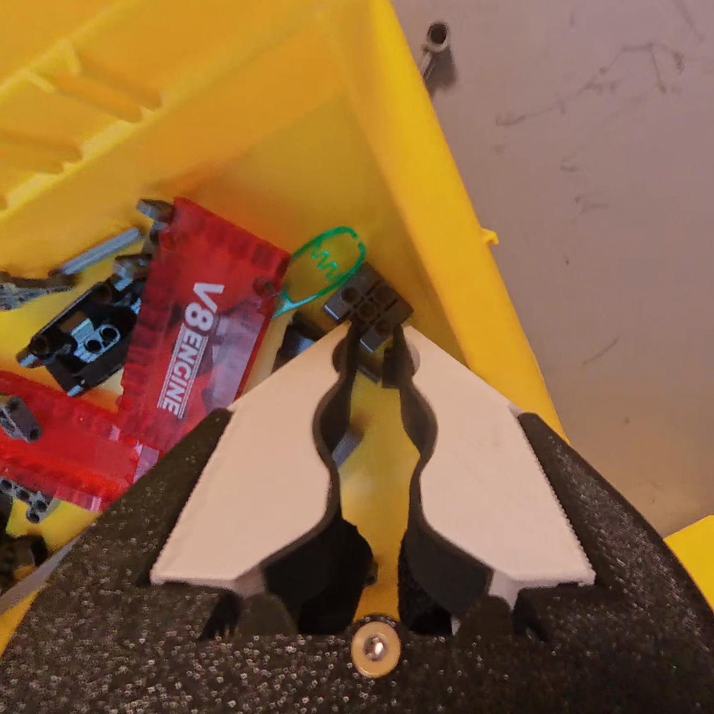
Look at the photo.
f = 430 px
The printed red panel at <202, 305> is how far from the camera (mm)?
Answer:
147 mm.
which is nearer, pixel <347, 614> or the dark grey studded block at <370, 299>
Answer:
The dark grey studded block at <370, 299>.
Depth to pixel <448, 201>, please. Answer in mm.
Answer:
100 mm.
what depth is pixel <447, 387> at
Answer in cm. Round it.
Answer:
10 cm.
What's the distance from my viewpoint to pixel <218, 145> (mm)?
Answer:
132 mm.
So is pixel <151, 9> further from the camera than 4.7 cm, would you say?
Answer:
Yes.
